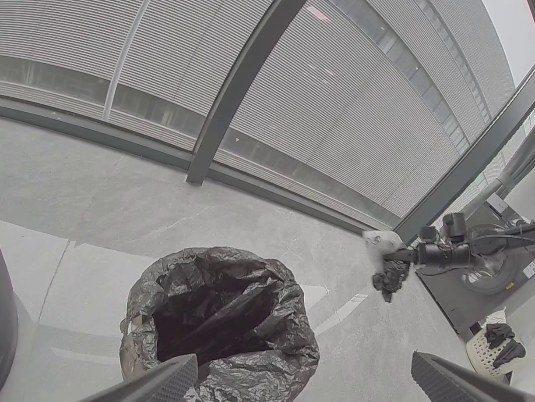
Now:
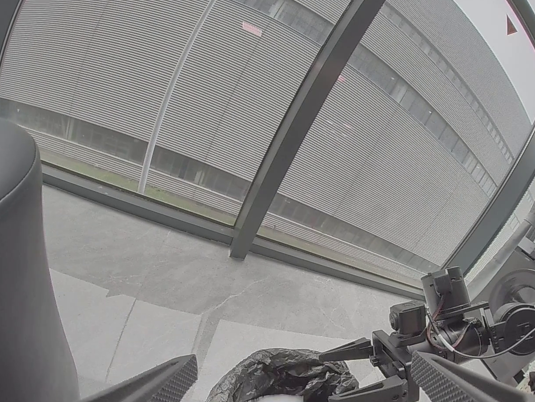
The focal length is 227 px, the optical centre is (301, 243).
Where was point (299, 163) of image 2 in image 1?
[264, 85]
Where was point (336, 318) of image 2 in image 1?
[295, 248]
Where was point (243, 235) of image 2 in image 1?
[199, 158]
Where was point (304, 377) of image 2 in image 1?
[243, 280]
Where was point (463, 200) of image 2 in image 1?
[435, 147]
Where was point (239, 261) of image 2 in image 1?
[195, 186]
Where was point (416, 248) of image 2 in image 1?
[383, 190]
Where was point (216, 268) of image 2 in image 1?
[169, 192]
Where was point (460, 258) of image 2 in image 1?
[426, 208]
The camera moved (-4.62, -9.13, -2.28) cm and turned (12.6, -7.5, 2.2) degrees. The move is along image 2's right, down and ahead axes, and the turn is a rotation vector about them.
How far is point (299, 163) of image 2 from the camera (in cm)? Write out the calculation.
In image 1: (264, 85)
Lens distortion: too large to triangulate
Depth ≈ 90.2 cm
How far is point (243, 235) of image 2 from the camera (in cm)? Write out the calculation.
In image 1: (199, 158)
Lens distortion: too large to triangulate
Depth ≈ 89.7 cm
